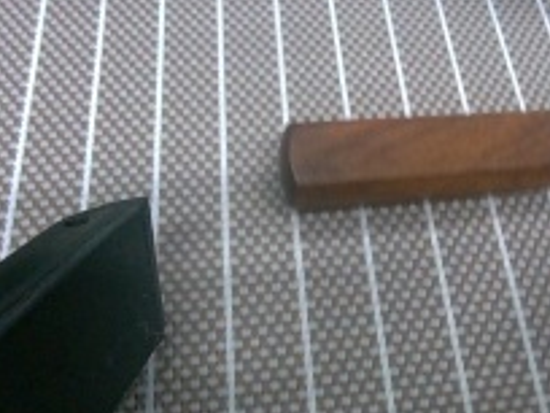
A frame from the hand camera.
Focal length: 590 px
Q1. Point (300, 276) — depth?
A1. 106 mm

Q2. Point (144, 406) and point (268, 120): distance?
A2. 58 mm

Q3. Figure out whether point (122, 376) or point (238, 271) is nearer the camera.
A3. point (122, 376)

